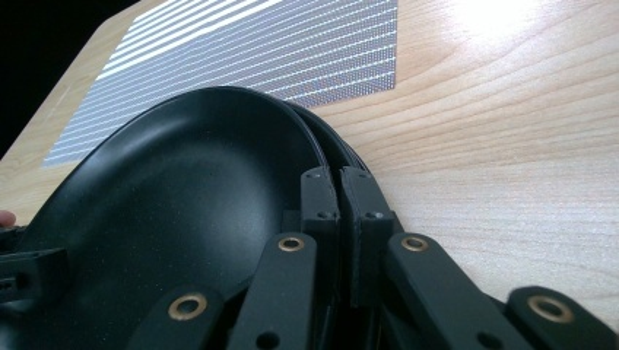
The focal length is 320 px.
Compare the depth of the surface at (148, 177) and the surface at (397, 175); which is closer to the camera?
the surface at (397, 175)

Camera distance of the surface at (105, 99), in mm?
409 millimeters

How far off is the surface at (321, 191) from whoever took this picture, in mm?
90 millimeters

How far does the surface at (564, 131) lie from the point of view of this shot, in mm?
132 millimeters

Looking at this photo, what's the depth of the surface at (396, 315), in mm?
69 millimeters

